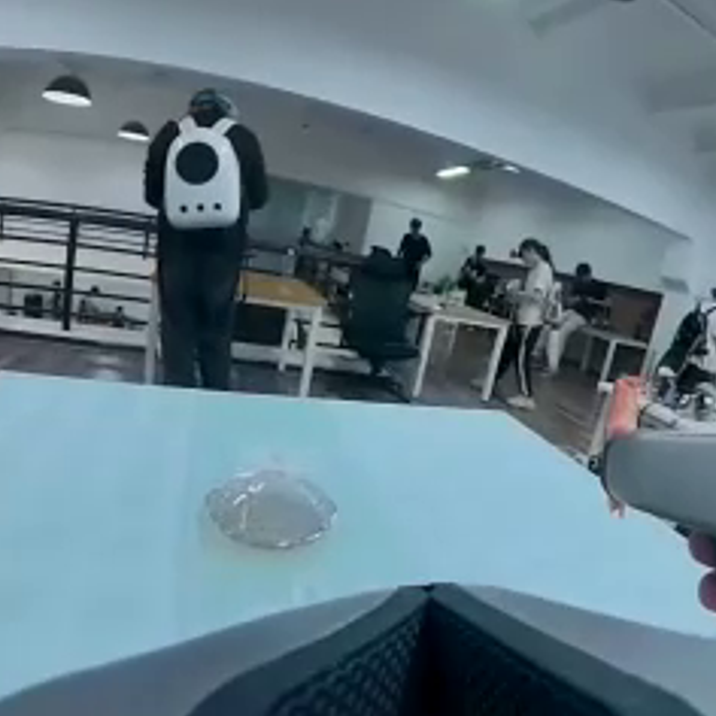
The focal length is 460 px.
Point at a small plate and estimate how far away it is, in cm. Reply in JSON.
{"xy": [271, 508], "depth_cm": 56.1}
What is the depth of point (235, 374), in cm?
300.0
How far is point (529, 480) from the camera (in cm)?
82.3
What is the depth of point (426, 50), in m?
3.115
